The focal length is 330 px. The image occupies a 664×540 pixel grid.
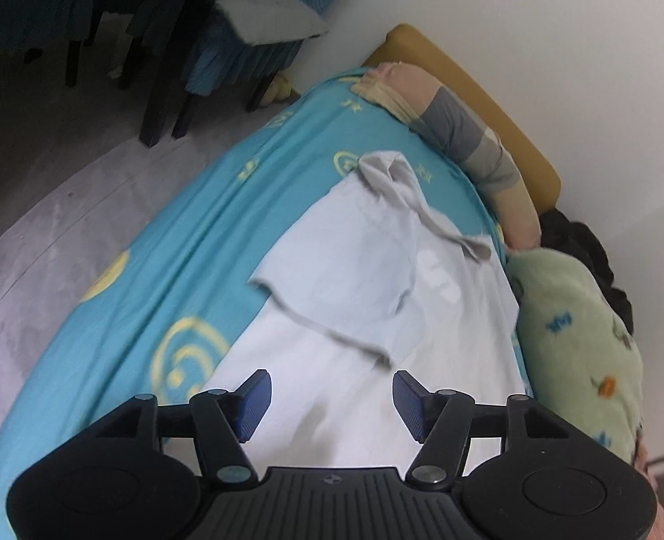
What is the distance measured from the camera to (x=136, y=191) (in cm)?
78.0

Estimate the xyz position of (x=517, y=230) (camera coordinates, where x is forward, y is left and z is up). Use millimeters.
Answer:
(831, -519, 120)

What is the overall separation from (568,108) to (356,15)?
34.18 inches

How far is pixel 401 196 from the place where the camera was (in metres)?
0.53

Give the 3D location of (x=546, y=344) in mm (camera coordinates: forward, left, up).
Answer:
(541, -420, -137)

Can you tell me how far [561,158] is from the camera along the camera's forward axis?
101.8cm

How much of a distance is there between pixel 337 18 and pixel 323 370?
1325mm

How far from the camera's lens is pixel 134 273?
10.39 inches

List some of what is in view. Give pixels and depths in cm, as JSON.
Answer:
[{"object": "green patterned pillow", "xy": [585, 343], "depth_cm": 48.8}, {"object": "turquoise bedsheet", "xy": [160, 263], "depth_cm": 27.9}, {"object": "wooden headboard", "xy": [477, 93], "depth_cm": 96.7}, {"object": "white T-shirt", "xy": [375, 326], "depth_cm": 36.9}, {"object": "striped bolster", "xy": [460, 124], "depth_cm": 76.5}]

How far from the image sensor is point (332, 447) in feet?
0.92

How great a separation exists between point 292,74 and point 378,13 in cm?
46.2

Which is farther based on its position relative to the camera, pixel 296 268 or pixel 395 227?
pixel 395 227

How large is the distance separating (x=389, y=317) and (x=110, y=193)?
2.597 feet

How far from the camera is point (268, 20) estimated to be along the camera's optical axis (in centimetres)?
67.5

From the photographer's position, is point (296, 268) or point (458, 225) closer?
point (296, 268)

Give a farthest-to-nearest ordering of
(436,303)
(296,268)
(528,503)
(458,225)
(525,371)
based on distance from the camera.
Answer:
(458,225), (525,371), (436,303), (296,268), (528,503)

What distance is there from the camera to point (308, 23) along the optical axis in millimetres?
802

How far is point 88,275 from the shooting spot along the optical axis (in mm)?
619
